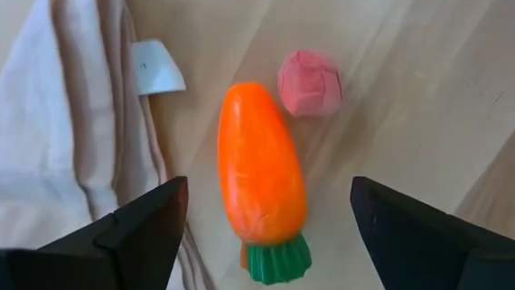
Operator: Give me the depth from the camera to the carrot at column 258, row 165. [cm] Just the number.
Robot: 12.3
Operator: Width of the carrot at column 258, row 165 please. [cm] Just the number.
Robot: 3.5
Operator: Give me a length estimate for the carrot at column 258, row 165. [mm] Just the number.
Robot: 90
